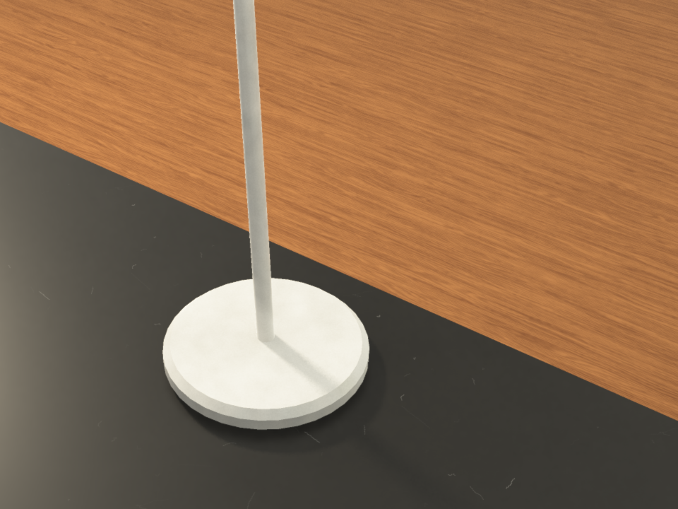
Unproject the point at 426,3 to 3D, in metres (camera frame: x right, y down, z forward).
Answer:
(0.278, -0.801, 3.198)

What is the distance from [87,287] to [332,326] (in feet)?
0.617

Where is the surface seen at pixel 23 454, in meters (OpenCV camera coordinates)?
(-0.191, 0.121, 0.607)

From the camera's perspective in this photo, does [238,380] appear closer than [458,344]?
Yes

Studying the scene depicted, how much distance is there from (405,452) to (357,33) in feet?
8.224

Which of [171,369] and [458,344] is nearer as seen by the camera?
[171,369]

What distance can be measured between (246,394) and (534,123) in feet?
6.951

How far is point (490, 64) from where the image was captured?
2.878 metres

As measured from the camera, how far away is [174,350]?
659mm

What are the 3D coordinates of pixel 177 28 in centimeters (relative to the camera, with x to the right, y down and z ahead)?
(-47.9, -67.0, 297.8)

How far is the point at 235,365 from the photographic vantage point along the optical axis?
25.60 inches

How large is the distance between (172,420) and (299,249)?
1.524m

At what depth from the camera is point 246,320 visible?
0.685 meters

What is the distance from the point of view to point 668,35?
121.35 inches

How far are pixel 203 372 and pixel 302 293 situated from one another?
0.336 feet

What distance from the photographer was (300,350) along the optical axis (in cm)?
66.4

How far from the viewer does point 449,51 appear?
2.931 metres

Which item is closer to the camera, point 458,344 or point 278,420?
point 278,420

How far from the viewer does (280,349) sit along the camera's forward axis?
66.3 centimetres

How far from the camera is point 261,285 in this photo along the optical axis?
0.648 meters

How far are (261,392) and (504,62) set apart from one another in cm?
240.8
